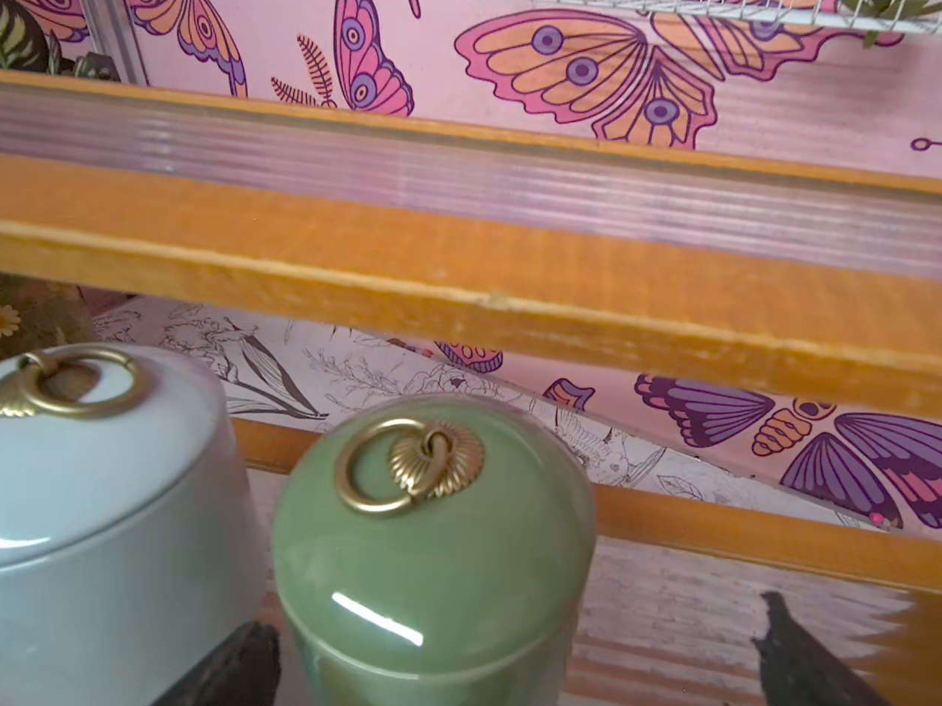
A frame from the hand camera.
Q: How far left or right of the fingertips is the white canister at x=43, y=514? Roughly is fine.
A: 10 cm left
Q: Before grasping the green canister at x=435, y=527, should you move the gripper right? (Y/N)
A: N
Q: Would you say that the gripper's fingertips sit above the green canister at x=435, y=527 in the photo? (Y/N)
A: N
